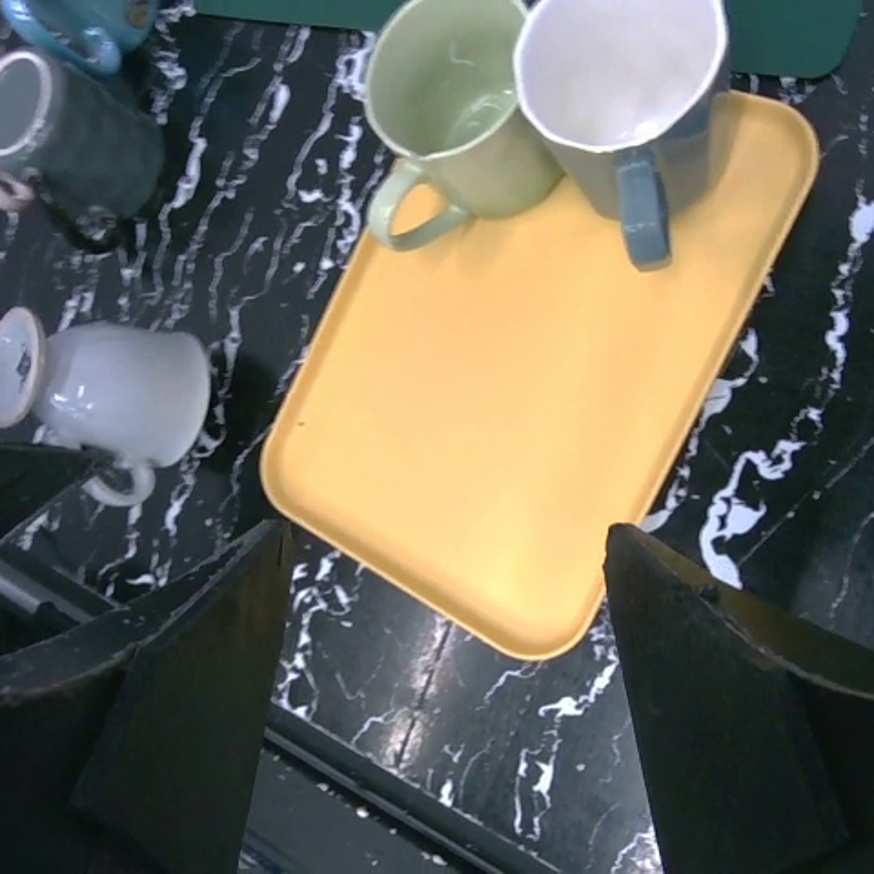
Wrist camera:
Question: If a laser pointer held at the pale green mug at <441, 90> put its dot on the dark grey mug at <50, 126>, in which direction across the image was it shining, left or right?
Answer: left

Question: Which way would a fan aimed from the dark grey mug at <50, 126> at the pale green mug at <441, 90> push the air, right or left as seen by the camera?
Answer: right

